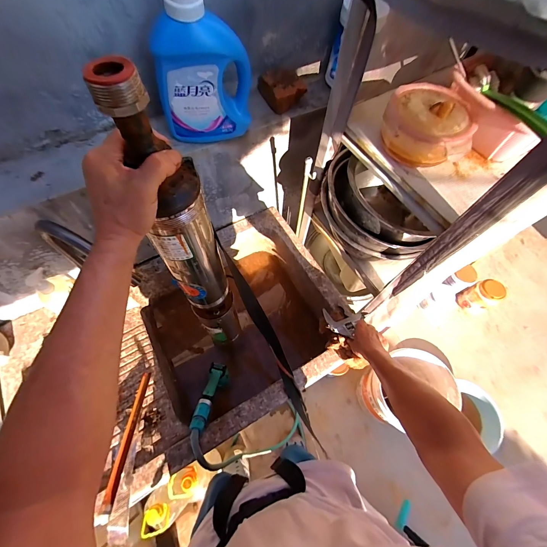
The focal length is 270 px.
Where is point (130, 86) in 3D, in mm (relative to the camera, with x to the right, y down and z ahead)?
(-114, -148, 212)

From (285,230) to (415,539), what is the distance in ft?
3.798

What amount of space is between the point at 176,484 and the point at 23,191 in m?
0.899

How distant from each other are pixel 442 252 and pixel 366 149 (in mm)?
222

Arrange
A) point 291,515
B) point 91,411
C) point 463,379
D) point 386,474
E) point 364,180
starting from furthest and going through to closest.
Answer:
point 463,379, point 386,474, point 364,180, point 291,515, point 91,411

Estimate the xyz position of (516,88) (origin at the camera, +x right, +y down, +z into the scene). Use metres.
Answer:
(0.380, -0.290, 0.425)

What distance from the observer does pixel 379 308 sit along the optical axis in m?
0.685

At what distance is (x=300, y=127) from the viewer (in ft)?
2.296

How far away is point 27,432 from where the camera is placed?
0.202m

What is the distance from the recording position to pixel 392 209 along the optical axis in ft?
2.332

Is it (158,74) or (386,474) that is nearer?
(158,74)

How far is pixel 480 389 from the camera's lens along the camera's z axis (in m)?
1.228

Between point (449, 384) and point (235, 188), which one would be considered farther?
point (449, 384)

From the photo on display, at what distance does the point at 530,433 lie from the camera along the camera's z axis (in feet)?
4.088

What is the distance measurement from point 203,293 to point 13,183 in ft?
1.386

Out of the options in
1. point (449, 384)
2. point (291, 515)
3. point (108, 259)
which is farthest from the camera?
point (449, 384)

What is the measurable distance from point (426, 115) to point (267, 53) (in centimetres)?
41.2

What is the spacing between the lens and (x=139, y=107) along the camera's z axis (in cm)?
21.8

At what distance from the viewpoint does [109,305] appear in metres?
0.258

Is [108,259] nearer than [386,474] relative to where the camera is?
Yes

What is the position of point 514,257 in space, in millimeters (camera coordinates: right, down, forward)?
(1552, -105, 1745)

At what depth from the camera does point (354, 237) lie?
1.906ft

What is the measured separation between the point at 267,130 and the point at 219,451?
3.894ft
